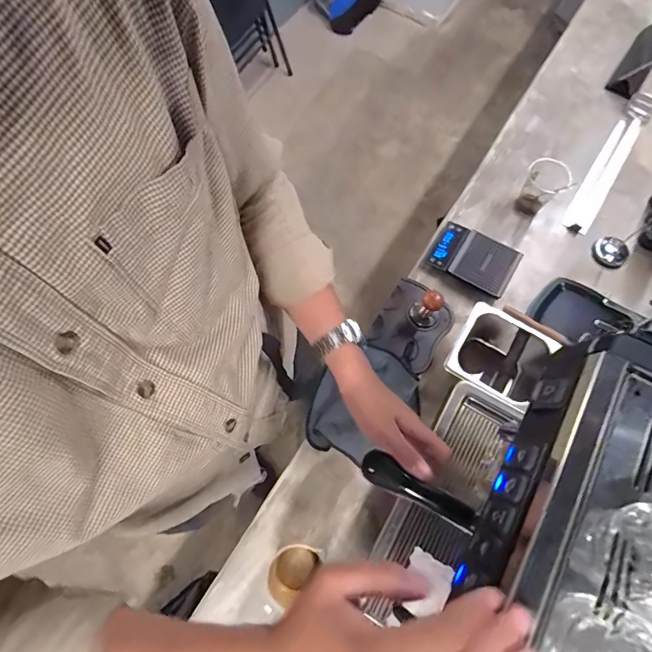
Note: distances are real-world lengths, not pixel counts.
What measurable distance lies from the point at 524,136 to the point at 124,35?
1.132 m

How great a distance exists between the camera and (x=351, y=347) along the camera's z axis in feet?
1.591

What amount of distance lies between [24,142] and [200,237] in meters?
0.123

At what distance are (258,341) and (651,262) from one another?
0.981 meters

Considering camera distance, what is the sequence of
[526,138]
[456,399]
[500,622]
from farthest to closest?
[526,138] > [456,399] > [500,622]

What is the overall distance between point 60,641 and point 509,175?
117.0 cm

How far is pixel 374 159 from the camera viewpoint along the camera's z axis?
206.5cm

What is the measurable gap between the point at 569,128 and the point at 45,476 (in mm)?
1357

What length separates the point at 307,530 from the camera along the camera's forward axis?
2.446ft

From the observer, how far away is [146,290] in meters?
0.282

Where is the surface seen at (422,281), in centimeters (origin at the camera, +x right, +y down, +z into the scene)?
(22.1, -10.2, 94.2)

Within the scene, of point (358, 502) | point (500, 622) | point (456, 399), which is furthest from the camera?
point (358, 502)

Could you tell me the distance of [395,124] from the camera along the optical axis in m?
2.061

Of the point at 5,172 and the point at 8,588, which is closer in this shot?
the point at 5,172

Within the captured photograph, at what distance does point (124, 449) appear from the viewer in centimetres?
31.4

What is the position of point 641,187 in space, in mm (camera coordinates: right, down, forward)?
(783, -344, 1027)

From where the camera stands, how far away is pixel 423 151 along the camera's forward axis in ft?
6.495

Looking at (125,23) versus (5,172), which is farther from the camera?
(125,23)

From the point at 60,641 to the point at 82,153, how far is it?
13.35 inches

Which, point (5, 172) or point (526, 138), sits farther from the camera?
point (526, 138)

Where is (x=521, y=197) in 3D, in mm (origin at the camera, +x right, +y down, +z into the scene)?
(485, -317, 1024)

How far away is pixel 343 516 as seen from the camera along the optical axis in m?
0.757

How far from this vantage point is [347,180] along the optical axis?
210.8 centimetres
